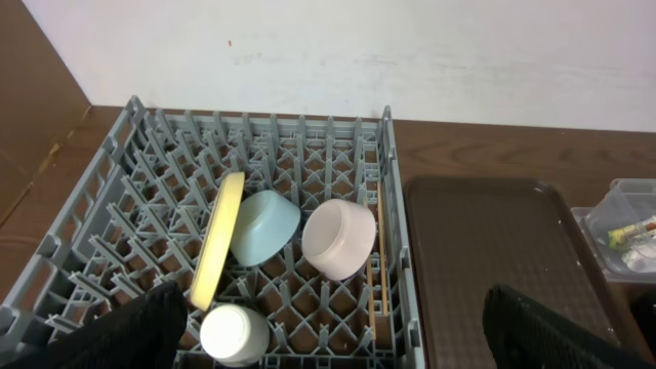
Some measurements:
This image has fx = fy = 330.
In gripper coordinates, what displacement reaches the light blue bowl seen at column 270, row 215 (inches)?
left 3.2 in / down 6.4 in / forward 12.4 in

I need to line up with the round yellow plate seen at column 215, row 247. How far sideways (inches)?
left 4.9 in

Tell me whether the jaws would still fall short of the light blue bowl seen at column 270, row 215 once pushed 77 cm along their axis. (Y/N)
N

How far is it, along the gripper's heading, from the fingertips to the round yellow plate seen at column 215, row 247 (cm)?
22.2 cm

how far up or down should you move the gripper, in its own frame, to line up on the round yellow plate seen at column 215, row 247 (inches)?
down 5.8 in

